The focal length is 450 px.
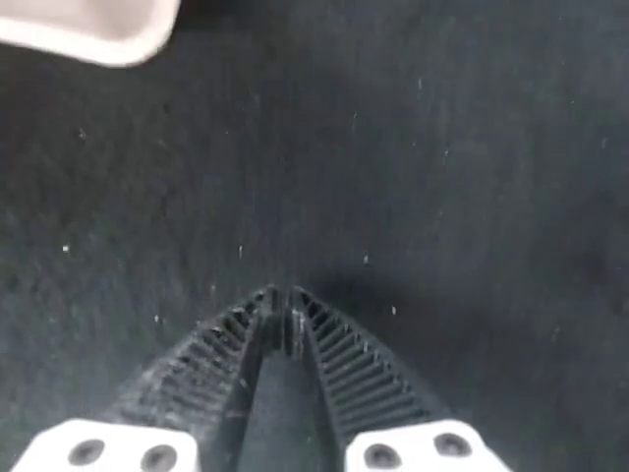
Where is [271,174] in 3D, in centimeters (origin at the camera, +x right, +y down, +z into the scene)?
(-1.2, -1.9, 15.0)

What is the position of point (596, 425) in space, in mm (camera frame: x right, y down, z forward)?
(93, 63, 144)

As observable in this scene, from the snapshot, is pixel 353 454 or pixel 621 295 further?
pixel 621 295

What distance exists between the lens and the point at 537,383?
145 mm

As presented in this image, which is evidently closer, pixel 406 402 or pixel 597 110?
pixel 406 402

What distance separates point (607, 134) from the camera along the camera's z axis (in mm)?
155

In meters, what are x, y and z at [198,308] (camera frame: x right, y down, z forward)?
(-0.036, 0.025, 0.144)

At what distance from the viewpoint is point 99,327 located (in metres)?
0.143

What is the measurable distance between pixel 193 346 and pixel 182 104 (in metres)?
0.087

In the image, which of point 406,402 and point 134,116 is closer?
point 406,402

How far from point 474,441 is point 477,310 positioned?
0.254ft

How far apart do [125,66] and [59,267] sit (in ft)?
0.231

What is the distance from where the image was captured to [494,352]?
14.6 cm

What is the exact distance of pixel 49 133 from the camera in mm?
149

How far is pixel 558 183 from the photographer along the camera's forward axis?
15.2 centimetres

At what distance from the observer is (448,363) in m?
0.145

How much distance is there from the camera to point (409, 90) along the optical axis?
0.154 m

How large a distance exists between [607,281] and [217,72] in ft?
0.489

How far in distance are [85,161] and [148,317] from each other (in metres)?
0.056

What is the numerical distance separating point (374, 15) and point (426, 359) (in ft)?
0.390

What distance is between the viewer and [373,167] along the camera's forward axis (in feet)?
0.495
